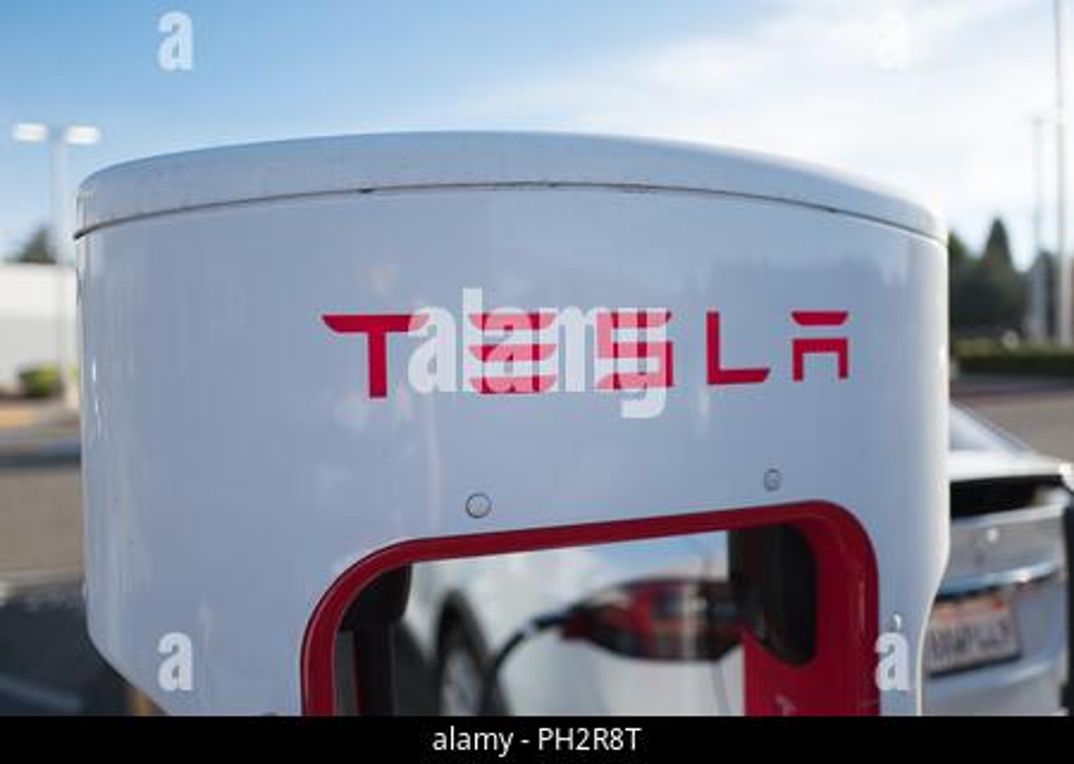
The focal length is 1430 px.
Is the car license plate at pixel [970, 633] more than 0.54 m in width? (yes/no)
no

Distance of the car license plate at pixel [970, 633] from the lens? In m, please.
4.46

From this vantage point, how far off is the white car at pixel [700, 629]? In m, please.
4.29

